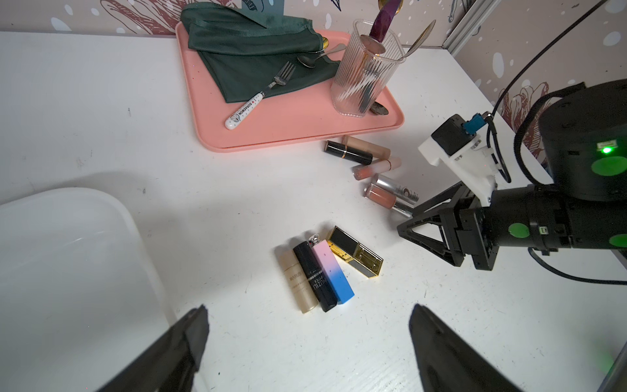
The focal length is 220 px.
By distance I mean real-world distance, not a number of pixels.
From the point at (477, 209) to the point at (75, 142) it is 45.6 centimetres.
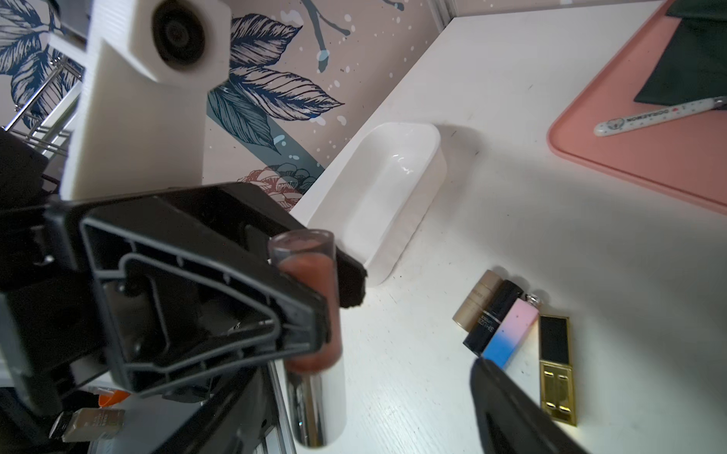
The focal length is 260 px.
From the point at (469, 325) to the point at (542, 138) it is 24.1 centimetres.
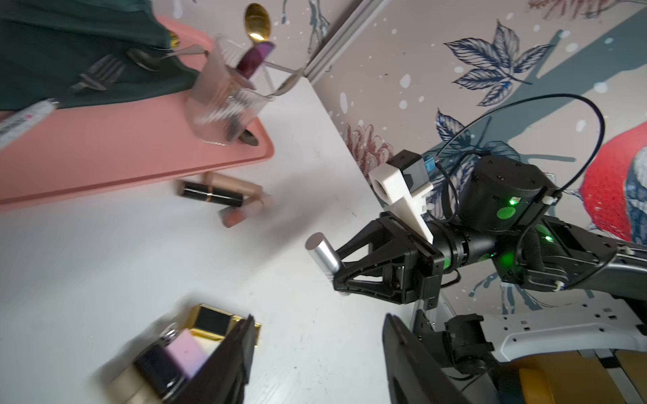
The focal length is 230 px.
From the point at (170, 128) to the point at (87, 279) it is 19.4 centimetres.
